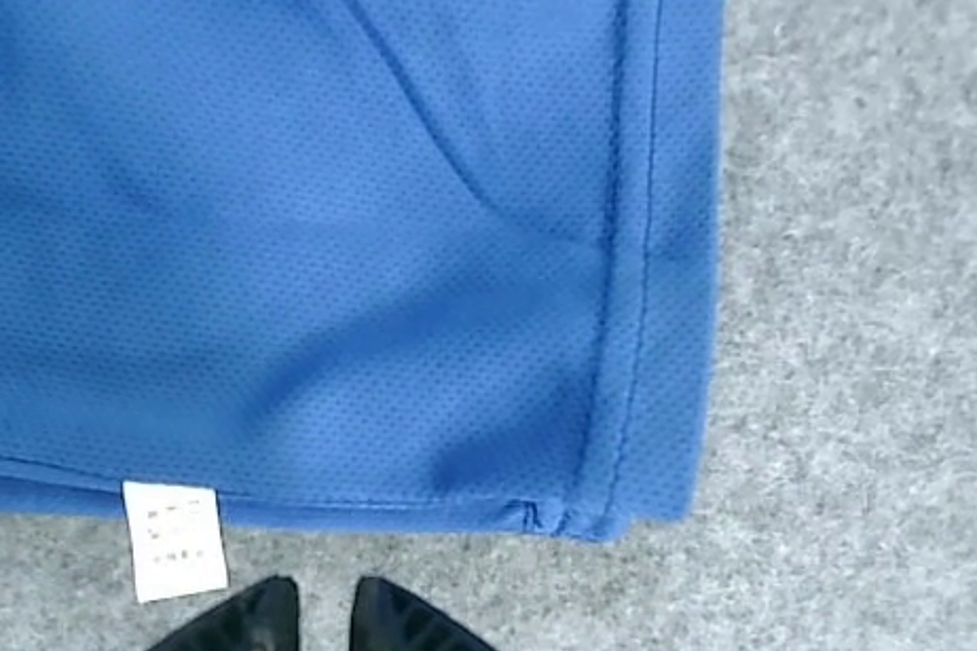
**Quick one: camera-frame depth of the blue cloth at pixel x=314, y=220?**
It's 16.2 centimetres away.

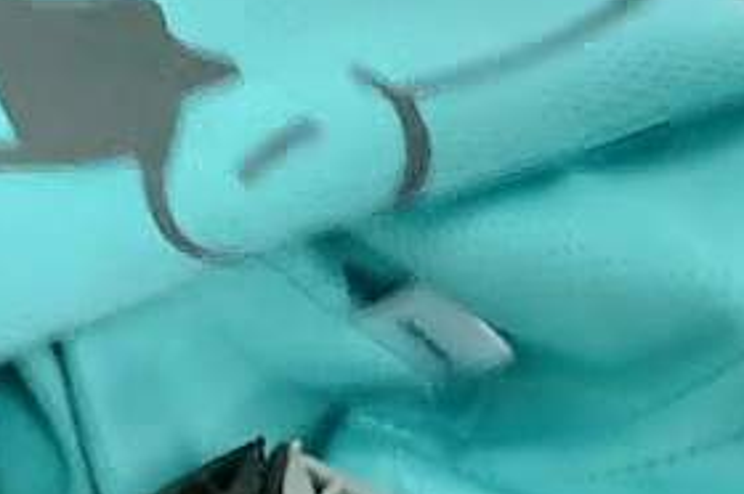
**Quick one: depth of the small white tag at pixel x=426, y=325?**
It's 13.7 centimetres away.

